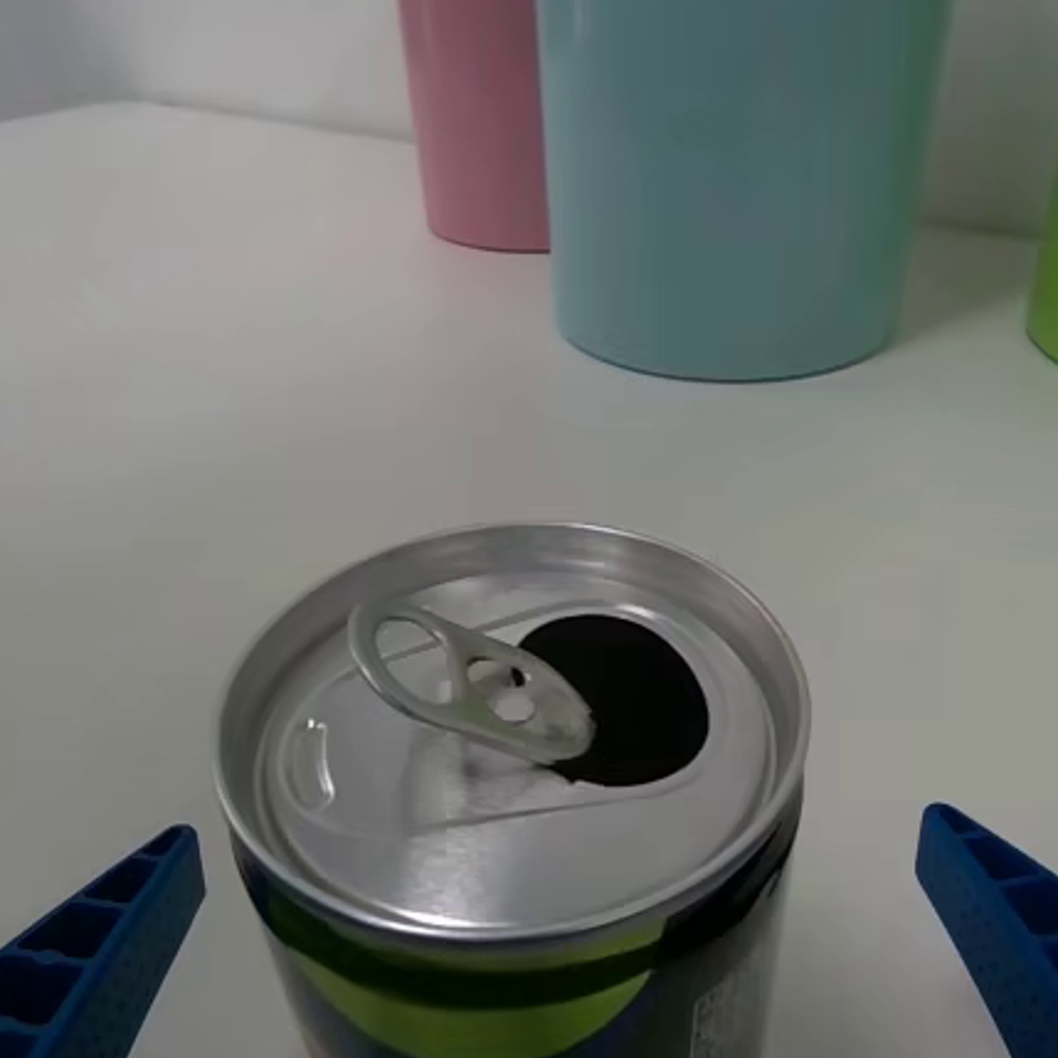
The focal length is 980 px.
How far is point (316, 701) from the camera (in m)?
0.09
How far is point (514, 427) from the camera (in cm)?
35.1
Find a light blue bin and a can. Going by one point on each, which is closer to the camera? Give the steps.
Light blue bin: at (743, 38), depth ≈ 30.5 cm
Can: at (521, 876), depth ≈ 7.1 cm
Compare the depths: 7.1 < 30.5
Closer to the camera: can
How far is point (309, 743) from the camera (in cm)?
8.3
